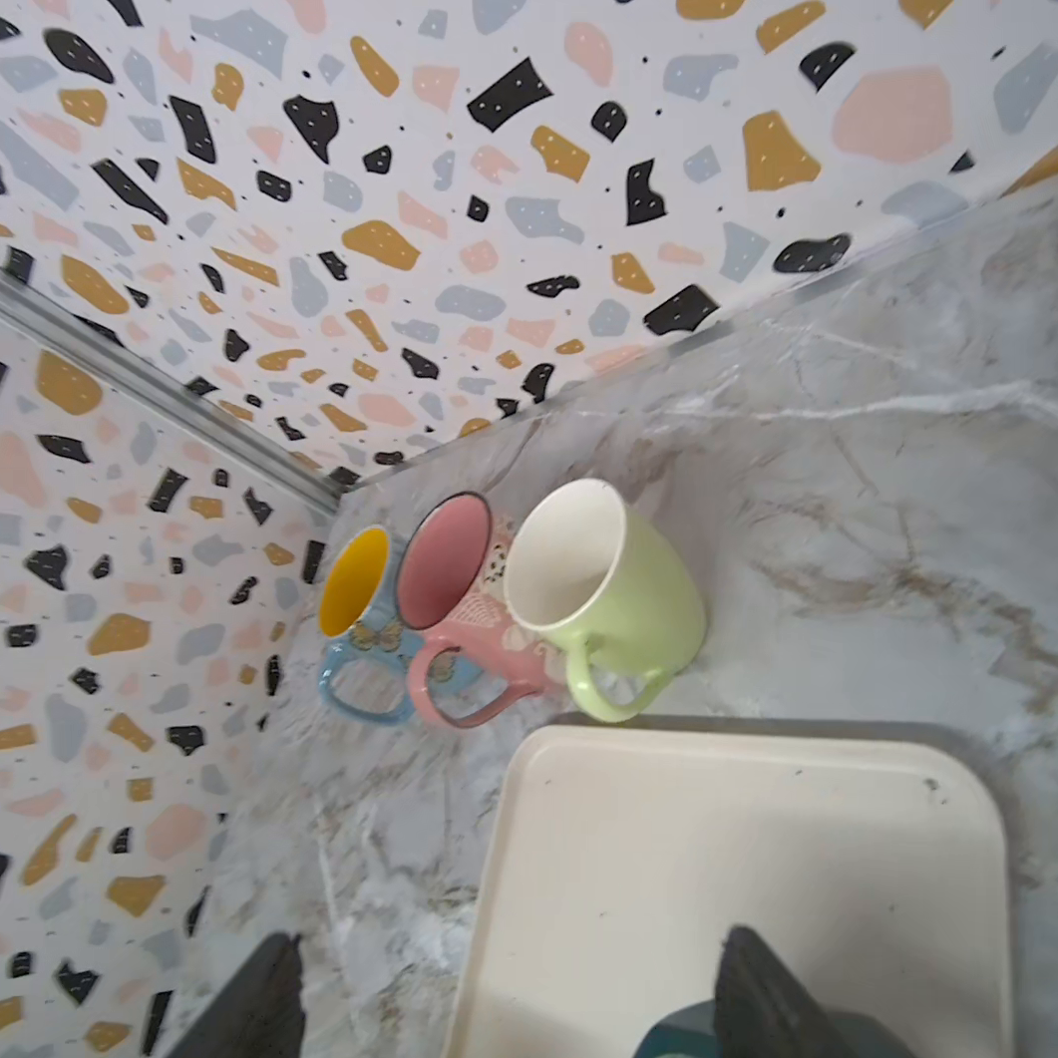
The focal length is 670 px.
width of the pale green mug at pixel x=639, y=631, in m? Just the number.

0.082

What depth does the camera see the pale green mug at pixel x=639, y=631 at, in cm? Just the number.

34.8

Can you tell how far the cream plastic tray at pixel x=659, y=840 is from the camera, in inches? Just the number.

14.2

